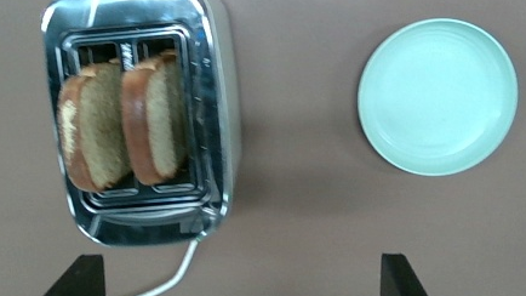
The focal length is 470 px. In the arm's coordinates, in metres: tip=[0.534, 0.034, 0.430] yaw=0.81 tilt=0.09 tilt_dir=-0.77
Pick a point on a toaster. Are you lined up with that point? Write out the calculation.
Toaster: pixel (123, 17)
Spot straight below the gripper: (266, 72)
Offset right in the image: about -0.118 m
Offset up in the image: about 0.079 m
Image right, in the arm's axes = (cos(yaw), sin(yaw)) = (cos(0.81), sin(0.81)) = (0.689, 0.724)
Image up, in the arm's axes = (-sin(yaw), cos(yaw)) = (-0.724, 0.689)
Move = offset right * image right + offset up * image up = -0.118 * (0.689, 0.724) + 0.079 * (-0.724, 0.689) = (-0.138, -0.031) m
New position = tip + move = (0.534, 0.034) + (-0.138, -0.031) = (0.396, 0.003) m
Distance to move = sqrt((-0.138)^2 + (-0.031)^2) = 0.141 m
Lined up (within 0.02 m)? 0.141 >= 0.02, so no
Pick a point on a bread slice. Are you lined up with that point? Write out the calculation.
Bread slice: pixel (93, 147)
Spot straight below the gripper: (266, 72)
Offset right in the image: about -0.141 m
Offset up in the image: about -0.028 m
Image right, in the arm's axes = (cos(yaw), sin(yaw)) = (cos(0.81), sin(0.81)) = (0.689, 0.724)
Image up, in the arm's axes = (-sin(yaw), cos(yaw)) = (-0.724, 0.689)
Move = offset right * image right + offset up * image up = -0.141 * (0.689, 0.724) + (-0.028) * (-0.724, 0.689) = (-0.077, -0.121) m
New position = tip + move = (0.534, 0.034) + (-0.077, -0.121) = (0.457, -0.087) m
Distance to move = sqrt((-0.077)^2 + (-0.121)^2) = 0.143 m
Lined up (within 0.02 m)? 0.143 >= 0.02, so no
